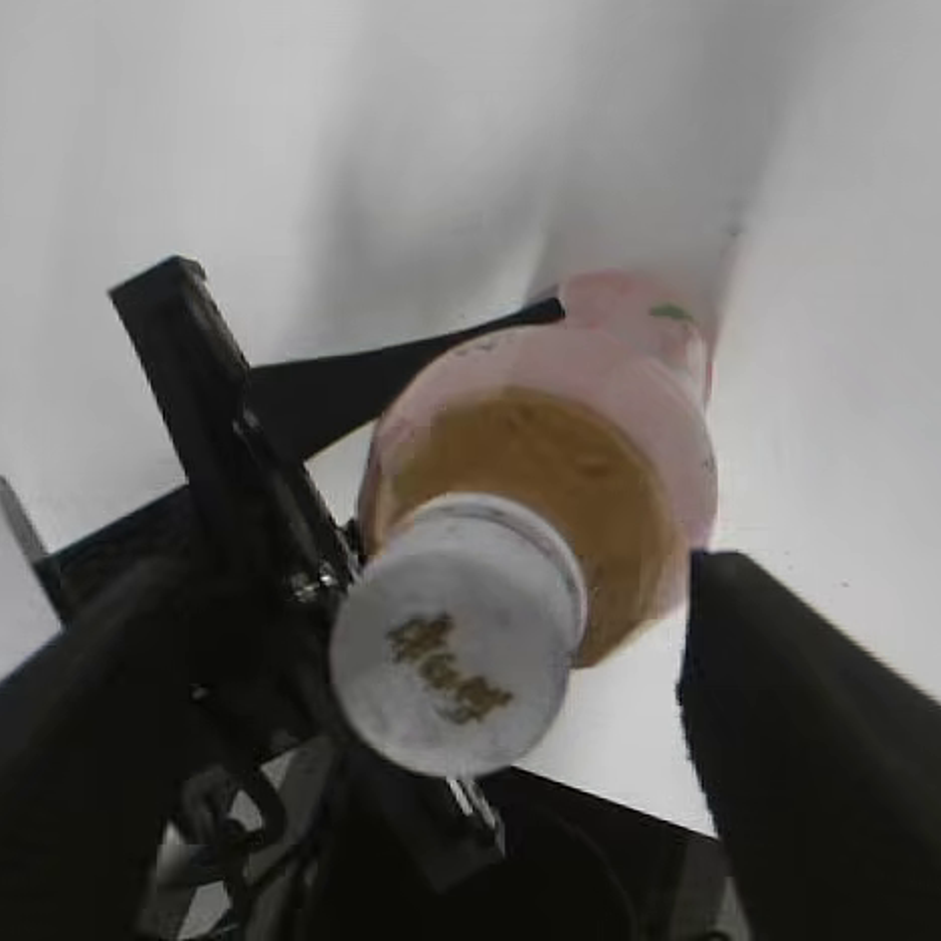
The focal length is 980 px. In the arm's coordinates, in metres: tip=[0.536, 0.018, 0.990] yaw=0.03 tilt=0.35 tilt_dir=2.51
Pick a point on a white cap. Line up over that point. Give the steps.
White cap: pixel (461, 624)
Spot straight below the gripper: (441, 628)
Offset right in the image ≈ 0.002 m
Offset up in the image ≈ 0.002 m
Image right, in the arm's axes = (cos(yaw), sin(yaw)) = (cos(0.03), sin(0.03)) = (1.000, 0.030)
Image up, in the arm's axes = (-sin(yaw), cos(yaw)) = (-0.030, 1.000)
Move = offset right × image right + offset up × image up = 0.002 × (1.000, 0.030) + 0.002 × (-0.030, 1.000) = (0.002, 0.002) m
Goal = tip + move = (0.536, 0.018) + (0.002, 0.002) = (0.538, 0.020) m
Length of the move = √(0.002² + 0.002²) = 0.003 m
Lined up before moving (within 0.02 m)? 0.003 < 0.02, so yes
